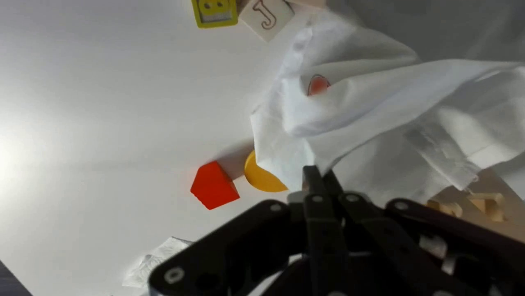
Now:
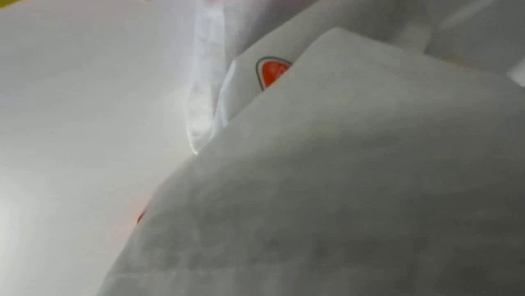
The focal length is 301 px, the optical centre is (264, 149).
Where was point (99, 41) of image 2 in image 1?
[229, 48]
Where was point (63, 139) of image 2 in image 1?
[185, 95]
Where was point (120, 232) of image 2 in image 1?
[182, 170]
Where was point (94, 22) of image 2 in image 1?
[231, 38]
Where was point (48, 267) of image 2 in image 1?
[132, 174]
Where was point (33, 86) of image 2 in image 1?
[187, 60]
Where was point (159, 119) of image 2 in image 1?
[239, 103]
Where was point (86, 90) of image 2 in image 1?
[210, 71]
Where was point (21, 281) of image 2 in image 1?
[114, 176]
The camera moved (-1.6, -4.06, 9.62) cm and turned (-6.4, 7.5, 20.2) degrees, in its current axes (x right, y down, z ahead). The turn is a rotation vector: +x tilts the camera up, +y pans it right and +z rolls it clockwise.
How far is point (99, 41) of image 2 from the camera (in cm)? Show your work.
Same point in image 1: (229, 48)
Lens distortion: small
With the camera's turn undone = (229, 48) rotated by (6.4, -7.5, -20.2) degrees = (145, 33)
Shift in x = 145 − 99 = 46 px
Pixels from centre = 145 − 264 = -119 px
Depth = (focal length × move right − pixels from centre × move ahead) ÷ shift = (301 × (-1.6) − (-119) × 9.62) ÷ 46 = (-481.6 − (-1144.78)) ÷ 46 = 663.18 ÷ 46 = 14.4 cm
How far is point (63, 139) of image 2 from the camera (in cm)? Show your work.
Same point in image 1: (185, 95)
Lens distortion: small
With the camera's turn undone = (185, 95) rotated by (6.4, -7.5, -20.2) degrees = (118, 97)
Shift in x = 118 − 63 = 55 px
Pixels from centre = 118 − 264 = -146 px
Depth = (focal length × move right − pixels from centre × move ahead) ÷ shift = (301 × (-1.6) − (-146) × 9.62) ÷ 55 = (-481.6 − (-1404.52)) ÷ 55 = 922.92 ÷ 55 = 16.8 cm
